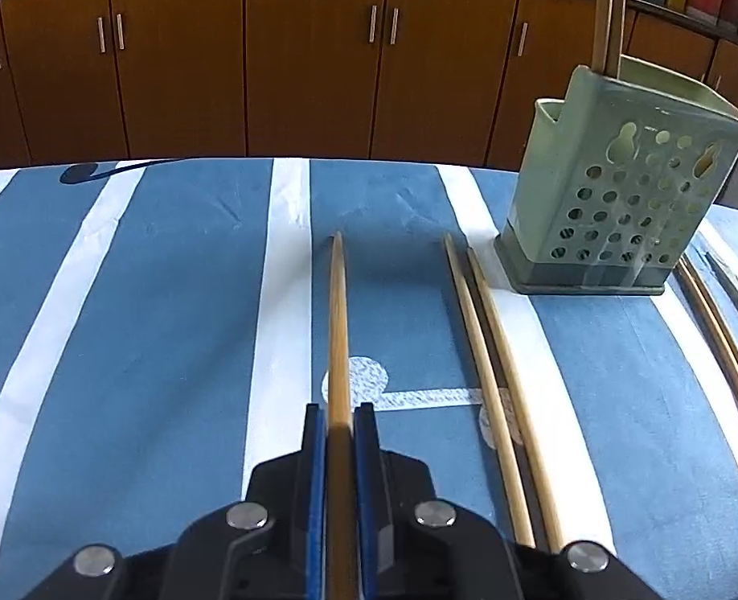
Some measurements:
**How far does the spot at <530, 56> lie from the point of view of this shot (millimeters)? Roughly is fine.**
Roughly 1295 mm.

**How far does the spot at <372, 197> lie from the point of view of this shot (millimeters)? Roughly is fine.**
Roughly 353 mm.

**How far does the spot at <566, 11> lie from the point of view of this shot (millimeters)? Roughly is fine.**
Roughly 1192 mm.

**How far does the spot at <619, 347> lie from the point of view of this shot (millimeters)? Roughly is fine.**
Roughly 271 mm.

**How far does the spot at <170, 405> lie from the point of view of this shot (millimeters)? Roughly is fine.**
Roughly 211 mm.

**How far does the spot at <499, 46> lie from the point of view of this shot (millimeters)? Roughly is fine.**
Roughly 1267 mm.

